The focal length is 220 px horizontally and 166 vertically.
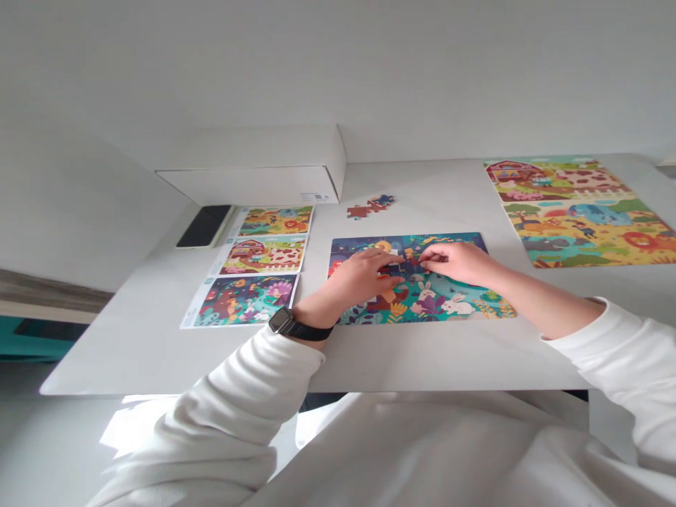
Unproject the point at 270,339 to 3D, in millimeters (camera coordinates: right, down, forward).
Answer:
(-80, 140, 294)

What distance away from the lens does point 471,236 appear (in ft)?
1.363

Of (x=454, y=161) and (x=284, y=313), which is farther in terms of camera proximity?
(x=454, y=161)

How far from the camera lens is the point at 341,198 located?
57.1 centimetres

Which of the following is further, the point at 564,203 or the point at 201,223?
the point at 201,223

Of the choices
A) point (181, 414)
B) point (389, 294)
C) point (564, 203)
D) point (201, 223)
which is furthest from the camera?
point (201, 223)

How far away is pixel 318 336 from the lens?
305mm

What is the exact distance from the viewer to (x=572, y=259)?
1.088 feet

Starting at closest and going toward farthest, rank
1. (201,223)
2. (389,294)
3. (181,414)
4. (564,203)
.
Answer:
(181,414) < (389,294) < (564,203) < (201,223)

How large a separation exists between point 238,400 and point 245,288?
0.779ft

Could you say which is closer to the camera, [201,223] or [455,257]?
[455,257]

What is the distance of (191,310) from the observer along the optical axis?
1.502 feet

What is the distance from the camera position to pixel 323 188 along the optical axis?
0.540 m

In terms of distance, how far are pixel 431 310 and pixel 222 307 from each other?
1.194 feet

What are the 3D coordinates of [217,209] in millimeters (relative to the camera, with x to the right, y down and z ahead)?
(-282, -139, 630)

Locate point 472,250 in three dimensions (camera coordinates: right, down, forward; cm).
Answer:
(20.1, -0.7, 29.8)

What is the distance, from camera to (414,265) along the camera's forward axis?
0.383m

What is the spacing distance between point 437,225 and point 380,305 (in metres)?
0.263

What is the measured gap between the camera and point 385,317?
0.352 meters

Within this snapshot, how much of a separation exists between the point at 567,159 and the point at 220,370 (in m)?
0.965

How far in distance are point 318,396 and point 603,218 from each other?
773 mm

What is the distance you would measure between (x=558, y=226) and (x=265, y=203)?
2.227 feet

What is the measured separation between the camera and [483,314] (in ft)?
1.019
